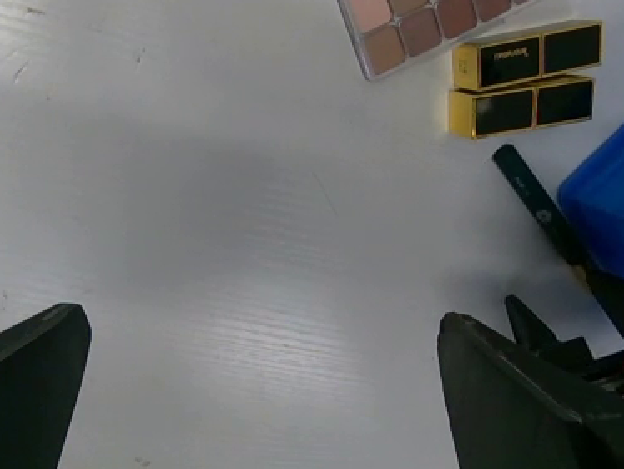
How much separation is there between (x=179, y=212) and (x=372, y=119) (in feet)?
0.35

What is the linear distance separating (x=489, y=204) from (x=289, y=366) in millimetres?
146

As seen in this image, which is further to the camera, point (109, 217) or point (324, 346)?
point (324, 346)

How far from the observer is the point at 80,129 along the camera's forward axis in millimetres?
288

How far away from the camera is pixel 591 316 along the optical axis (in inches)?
16.98

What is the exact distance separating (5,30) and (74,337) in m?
0.18

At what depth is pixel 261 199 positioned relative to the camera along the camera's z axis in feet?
1.08

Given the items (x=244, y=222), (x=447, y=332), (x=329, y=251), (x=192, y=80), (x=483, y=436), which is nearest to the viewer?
(x=483, y=436)

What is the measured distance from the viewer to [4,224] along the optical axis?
0.29 metres

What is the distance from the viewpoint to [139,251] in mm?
315

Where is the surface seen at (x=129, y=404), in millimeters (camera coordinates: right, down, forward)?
(-96, 89, 338)

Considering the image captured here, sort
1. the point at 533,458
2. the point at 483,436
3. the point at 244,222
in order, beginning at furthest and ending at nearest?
the point at 244,222 > the point at 483,436 > the point at 533,458

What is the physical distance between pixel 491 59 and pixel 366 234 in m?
0.11

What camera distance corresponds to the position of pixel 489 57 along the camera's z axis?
1.063 feet

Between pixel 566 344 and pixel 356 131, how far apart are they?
14.2 centimetres

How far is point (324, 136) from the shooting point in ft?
1.08

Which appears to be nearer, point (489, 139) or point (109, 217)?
point (109, 217)

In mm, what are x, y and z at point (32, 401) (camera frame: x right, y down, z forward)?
(-51, 31, 117)

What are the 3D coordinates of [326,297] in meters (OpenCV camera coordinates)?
(0.007, 0.035, 0.359)

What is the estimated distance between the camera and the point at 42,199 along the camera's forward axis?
291 millimetres

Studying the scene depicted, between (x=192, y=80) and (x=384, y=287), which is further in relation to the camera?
(x=384, y=287)

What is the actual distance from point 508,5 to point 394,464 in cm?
27.7

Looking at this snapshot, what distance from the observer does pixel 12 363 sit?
108 millimetres
